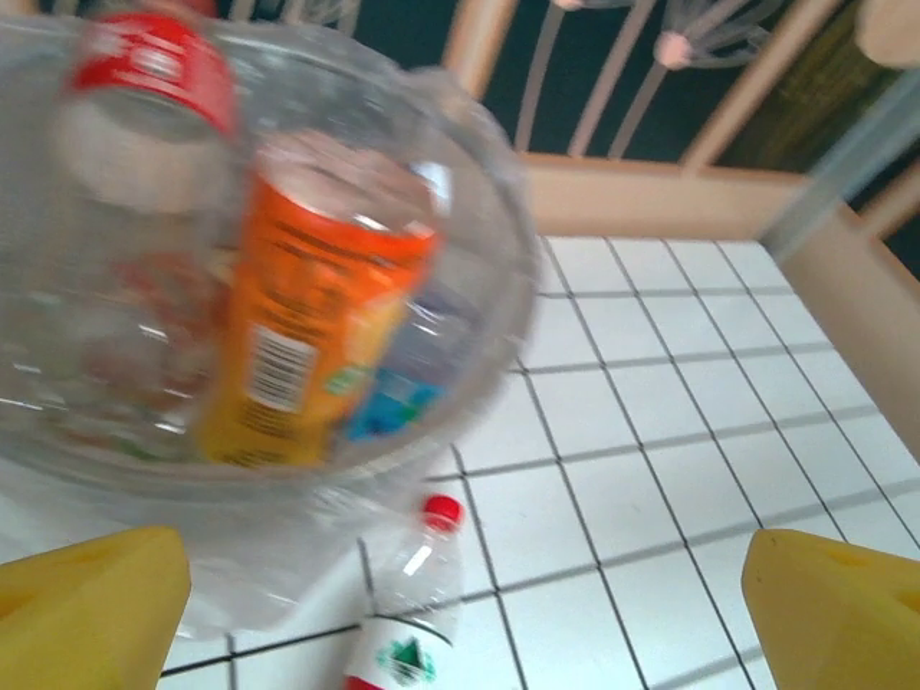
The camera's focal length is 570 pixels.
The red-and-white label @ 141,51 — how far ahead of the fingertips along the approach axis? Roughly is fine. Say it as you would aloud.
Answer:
Seventeen centimetres.
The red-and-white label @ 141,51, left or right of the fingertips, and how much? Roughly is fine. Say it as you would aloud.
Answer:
Left: twelve centimetres.
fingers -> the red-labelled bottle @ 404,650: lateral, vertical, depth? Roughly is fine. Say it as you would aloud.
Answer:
Left: four centimetres / down: twenty-five centimetres / forward: sixteen centimetres.
